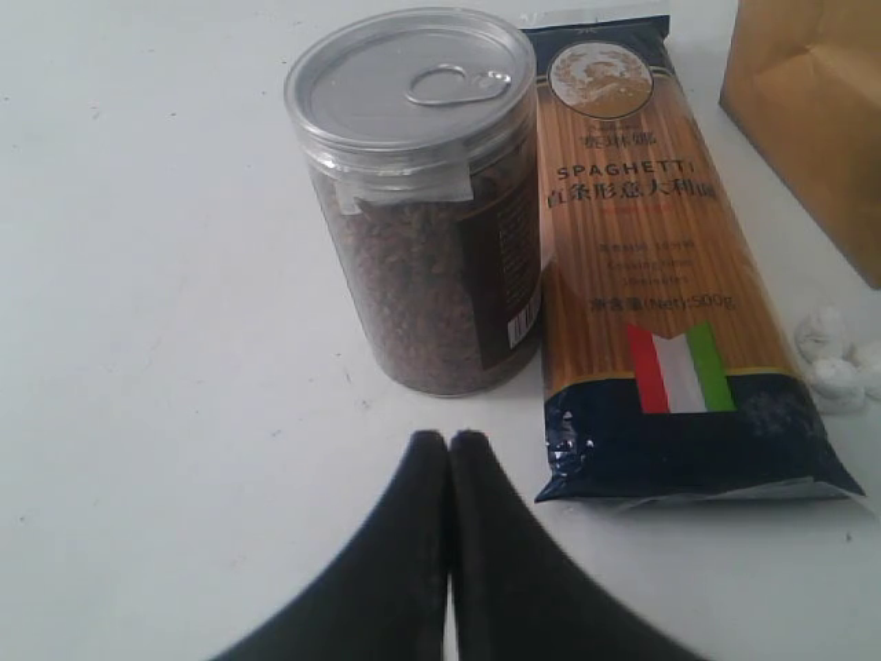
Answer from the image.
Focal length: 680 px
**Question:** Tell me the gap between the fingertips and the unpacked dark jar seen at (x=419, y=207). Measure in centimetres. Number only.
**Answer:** 9.2

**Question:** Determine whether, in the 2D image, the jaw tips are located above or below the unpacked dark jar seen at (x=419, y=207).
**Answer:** below

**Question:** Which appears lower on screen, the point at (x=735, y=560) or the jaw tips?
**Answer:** the point at (x=735, y=560)

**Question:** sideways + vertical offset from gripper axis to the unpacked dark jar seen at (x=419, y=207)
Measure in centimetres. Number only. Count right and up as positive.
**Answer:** -0.7, 2.9

